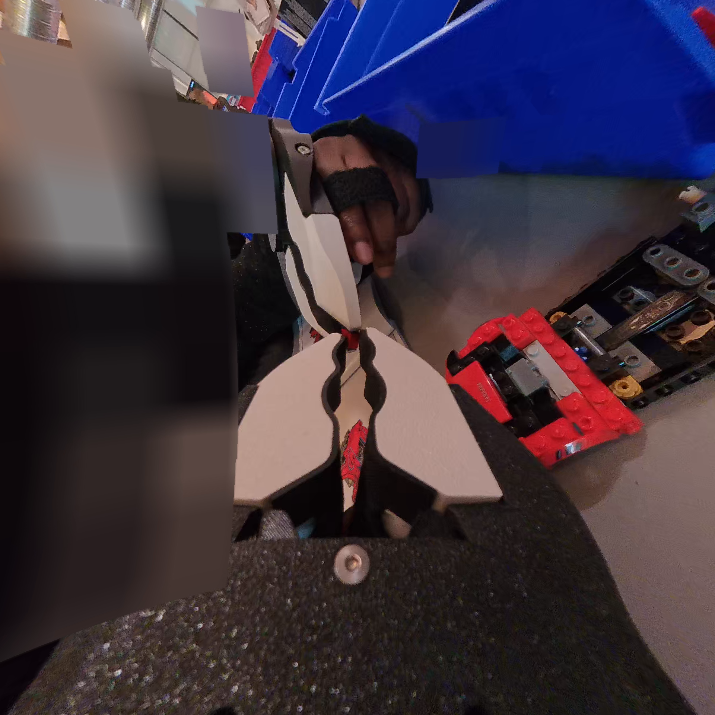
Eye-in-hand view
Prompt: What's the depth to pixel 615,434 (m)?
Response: 0.11 m.

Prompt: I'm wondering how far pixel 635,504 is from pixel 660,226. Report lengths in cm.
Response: 12 cm.

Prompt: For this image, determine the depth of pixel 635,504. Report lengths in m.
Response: 0.11 m.

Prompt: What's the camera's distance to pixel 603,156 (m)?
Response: 0.13 m.

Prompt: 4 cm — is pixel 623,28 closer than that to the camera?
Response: No.

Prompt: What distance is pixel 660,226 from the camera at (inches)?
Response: 5 in.

